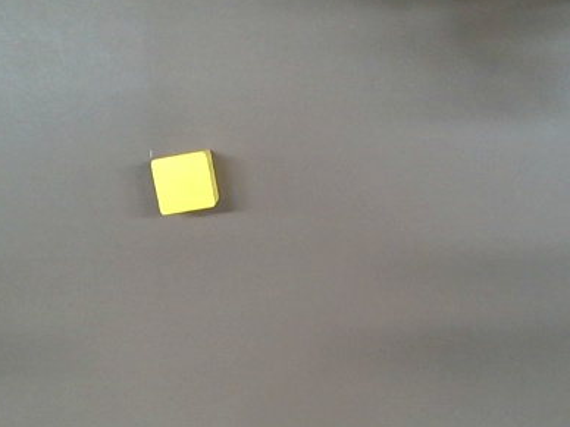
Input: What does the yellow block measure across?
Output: roughly 52 mm
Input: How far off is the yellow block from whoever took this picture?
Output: roughly 488 mm
